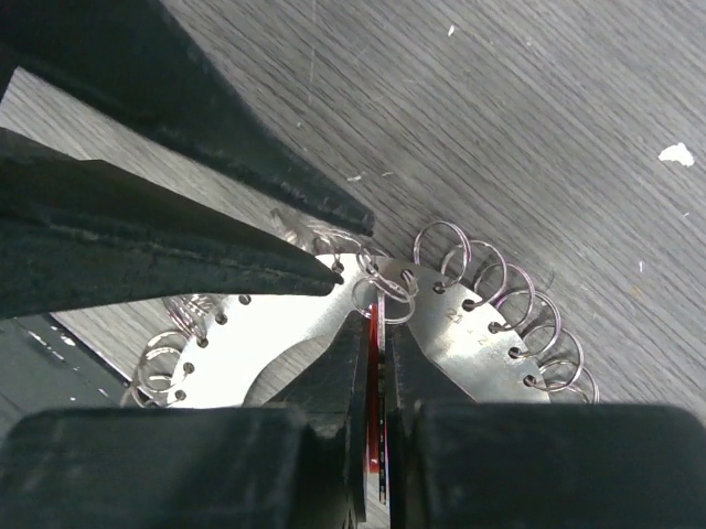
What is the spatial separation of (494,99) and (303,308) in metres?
0.09

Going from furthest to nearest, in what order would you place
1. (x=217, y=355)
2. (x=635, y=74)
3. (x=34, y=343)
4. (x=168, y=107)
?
(x=34, y=343) > (x=217, y=355) > (x=635, y=74) > (x=168, y=107)

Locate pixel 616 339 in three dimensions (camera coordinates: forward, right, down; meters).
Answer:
(0.157, 0.090, 0.026)

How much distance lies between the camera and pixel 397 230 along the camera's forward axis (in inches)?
6.43

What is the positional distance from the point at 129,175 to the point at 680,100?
15.8cm

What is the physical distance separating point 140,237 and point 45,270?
0.043 ft

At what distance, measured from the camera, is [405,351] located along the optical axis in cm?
10.8

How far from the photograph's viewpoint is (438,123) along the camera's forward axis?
0.16 meters

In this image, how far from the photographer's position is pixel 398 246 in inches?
6.45

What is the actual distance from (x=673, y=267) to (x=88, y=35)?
0.550ft

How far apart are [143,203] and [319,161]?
0.09 metres

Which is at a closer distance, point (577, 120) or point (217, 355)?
point (577, 120)

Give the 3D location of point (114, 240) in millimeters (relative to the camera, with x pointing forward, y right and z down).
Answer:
(71, -34, -3)

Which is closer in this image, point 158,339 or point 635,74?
point 635,74

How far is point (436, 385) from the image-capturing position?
0.09 metres

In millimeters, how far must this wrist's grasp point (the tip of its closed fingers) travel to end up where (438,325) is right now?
23

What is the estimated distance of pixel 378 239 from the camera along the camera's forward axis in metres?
0.17

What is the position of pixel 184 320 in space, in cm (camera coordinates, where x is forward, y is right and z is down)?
(17.8, -6.1, 2.0)

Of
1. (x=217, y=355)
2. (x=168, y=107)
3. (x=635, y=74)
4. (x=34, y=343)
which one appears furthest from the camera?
(x=34, y=343)

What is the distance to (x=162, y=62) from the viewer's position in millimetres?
63

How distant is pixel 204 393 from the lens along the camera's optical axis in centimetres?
17.6

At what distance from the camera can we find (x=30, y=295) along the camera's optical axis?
0.07m

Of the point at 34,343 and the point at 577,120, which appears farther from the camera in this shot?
the point at 34,343

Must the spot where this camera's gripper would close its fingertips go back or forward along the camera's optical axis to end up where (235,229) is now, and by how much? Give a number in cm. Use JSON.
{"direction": "back", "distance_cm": 5.0}

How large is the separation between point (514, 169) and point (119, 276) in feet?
0.41

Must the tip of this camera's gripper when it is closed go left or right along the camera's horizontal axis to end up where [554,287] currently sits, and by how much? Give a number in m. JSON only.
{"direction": "right", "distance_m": 0.060}

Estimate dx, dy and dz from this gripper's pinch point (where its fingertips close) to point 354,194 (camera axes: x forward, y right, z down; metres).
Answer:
(0.015, -0.007, -0.044)
